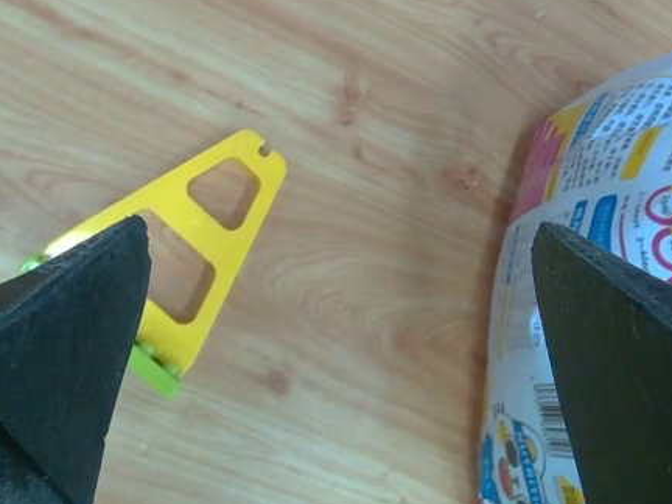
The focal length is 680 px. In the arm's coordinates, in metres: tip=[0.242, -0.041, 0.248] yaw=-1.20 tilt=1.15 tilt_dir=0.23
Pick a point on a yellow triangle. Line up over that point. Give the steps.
Yellow triangle: at (204, 238)
Spot straight below the gripper: (210, 285)
Gap right in the picture ~ -0.005 m
Gap up in the picture ~ 0.025 m
Picture right, in the arm's axes = (cos(yaw), sin(yaw)) = (cos(-1.20), sin(-1.20)) = (0.362, -0.932)
Picture up, in the arm's axes = (-sin(yaw), cos(yaw)) = (0.932, 0.362)
Move = gap right * picture right + gap up * picture up = -0.005 * (0.362, -0.932) + 0.025 * (0.932, 0.362) = (0.021, 0.014) m
Target = tip + move = (0.242, -0.041) + (0.021, 0.014) = (0.263, -0.027) m
Length of the move = sqrt(0.021**2 + 0.014**2) = 0.025 m
Lined up to begin with (within 0.02 m)? 0.025 >= 0.02, so no
